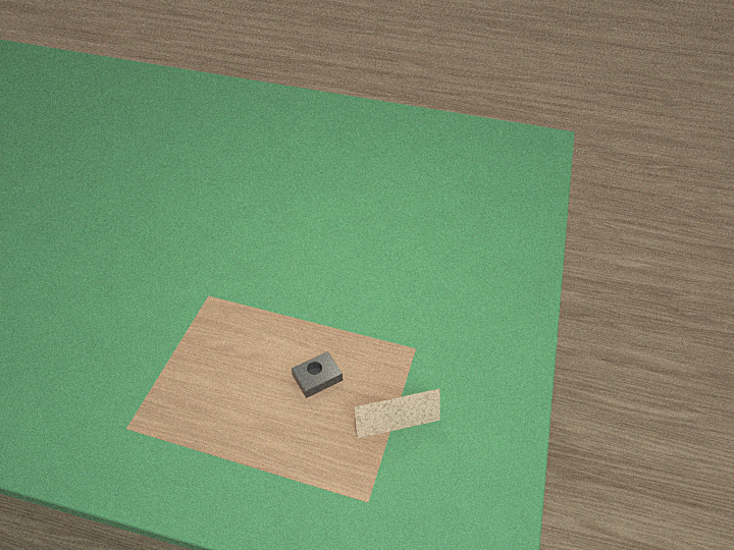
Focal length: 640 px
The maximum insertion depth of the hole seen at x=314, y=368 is 2 cm.
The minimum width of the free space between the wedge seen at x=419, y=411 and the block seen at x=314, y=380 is 9 cm.
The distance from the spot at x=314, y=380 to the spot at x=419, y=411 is 18 cm.
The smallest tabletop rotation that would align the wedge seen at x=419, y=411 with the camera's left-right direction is 14°.
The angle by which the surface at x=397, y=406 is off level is 73°.
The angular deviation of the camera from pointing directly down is 42°.
